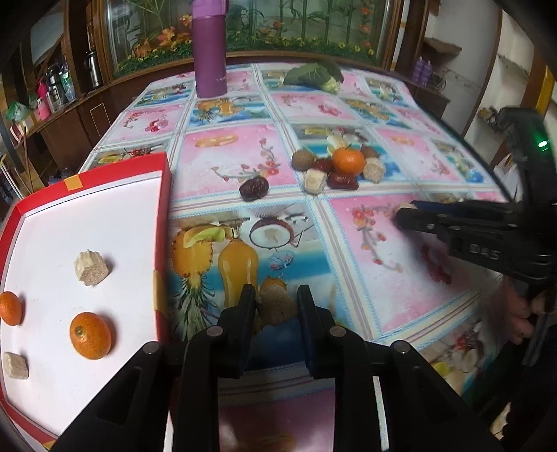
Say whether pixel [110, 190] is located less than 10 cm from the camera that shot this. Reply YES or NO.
NO

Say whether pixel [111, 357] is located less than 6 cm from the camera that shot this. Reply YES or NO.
NO

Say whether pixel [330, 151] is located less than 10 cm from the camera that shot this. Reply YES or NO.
NO

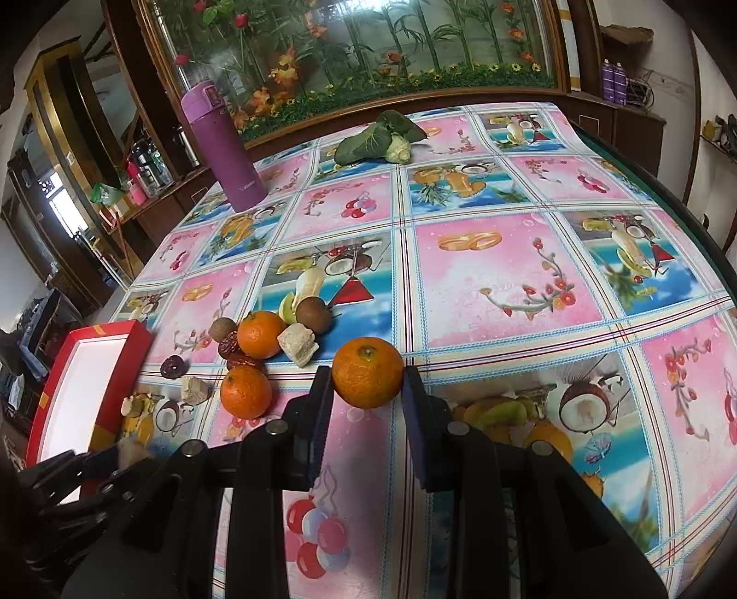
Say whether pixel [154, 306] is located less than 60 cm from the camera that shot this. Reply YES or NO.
YES

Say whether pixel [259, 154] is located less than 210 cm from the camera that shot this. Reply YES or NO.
YES

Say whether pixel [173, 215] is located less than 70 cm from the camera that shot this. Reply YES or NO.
NO

